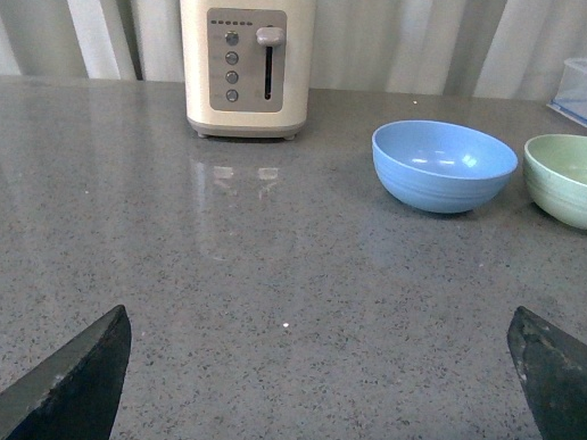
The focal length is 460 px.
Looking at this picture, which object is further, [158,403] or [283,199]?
[283,199]

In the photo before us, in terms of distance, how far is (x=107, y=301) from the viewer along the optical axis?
1.017 ft

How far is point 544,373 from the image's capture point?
90 millimetres

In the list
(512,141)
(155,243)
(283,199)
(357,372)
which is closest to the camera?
(357,372)

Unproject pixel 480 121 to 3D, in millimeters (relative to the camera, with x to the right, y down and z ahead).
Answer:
(282, -149, 699)

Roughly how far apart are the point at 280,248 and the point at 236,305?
77mm

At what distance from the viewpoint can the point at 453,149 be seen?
1.609 ft

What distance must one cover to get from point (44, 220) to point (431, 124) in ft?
1.297

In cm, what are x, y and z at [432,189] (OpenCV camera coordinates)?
(11.9, -2.6, 39.5)

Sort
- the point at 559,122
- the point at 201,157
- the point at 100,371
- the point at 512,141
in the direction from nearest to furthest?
the point at 100,371, the point at 201,157, the point at 512,141, the point at 559,122

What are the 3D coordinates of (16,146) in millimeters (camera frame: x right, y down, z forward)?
(-329, -88, 522)

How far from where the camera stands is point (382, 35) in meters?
0.761

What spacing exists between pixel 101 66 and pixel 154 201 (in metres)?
0.445

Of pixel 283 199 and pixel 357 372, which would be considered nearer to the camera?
pixel 357 372

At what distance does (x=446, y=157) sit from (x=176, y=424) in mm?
385

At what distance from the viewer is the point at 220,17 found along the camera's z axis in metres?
0.477

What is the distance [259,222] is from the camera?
41.1cm

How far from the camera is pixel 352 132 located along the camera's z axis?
618mm

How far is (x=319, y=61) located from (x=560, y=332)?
723mm

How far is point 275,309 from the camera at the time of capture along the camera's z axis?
31.6cm

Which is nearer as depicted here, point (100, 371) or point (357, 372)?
point (100, 371)

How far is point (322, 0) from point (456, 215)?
439mm

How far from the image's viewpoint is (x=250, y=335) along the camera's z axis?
0.294 meters
